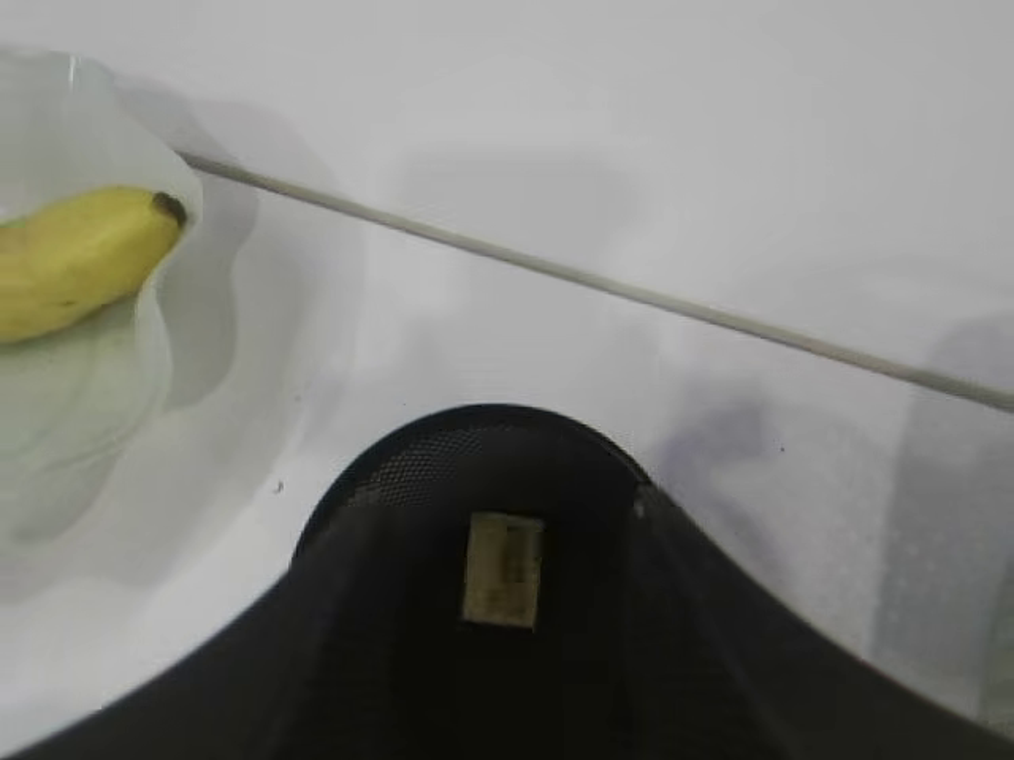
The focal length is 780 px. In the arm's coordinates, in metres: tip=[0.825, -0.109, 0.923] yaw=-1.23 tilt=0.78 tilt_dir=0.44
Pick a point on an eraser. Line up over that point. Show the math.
Eraser: at (503, 567)
Going straight down, the gripper lands at: (533, 569)
Error right in the picture ≈ -0.008 m
Error up in the picture ≈ 0.001 m
Picture right, in the arm's axes = (cos(yaw), sin(yaw)) = (cos(-1.23), sin(-1.23)) = (0.334, -0.942)
Picture up, in the arm's axes = (-sin(yaw), cos(yaw)) = (0.942, 0.334)
Move = error right × picture right + error up × picture up = -0.008 × (0.334, -0.942) + 0.001 × (0.942, 0.334) = (-0.002, 0.008) m
Target = tip + move = (0.825, -0.109) + (-0.002, 0.008) = (0.823, -0.101) m
Distance to move = √((-0.002)² + 0.008²) = 0.008 m
Lined up to begin with (within 0.02 m)? 0.008 < 0.02, so yes
